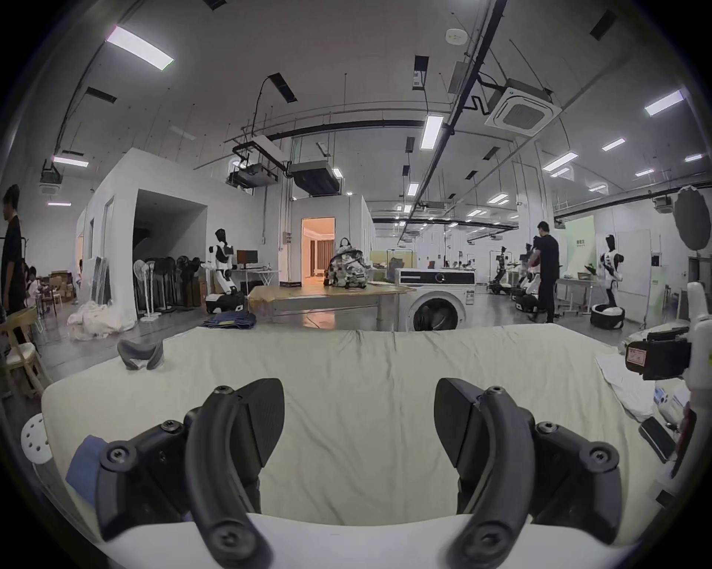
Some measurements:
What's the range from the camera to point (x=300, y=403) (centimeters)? 43.1
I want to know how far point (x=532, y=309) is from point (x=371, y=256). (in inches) 227.2
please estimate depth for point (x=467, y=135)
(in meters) 4.967
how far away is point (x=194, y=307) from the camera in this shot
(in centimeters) 373.5
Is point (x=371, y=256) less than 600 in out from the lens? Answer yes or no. yes
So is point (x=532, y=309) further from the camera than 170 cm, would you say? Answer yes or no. yes
